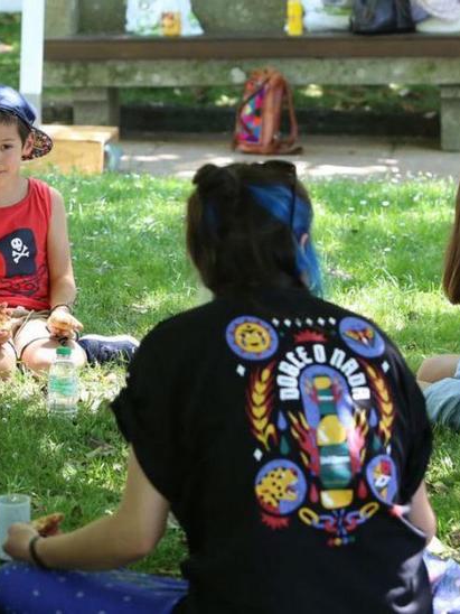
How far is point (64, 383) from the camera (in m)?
4.93
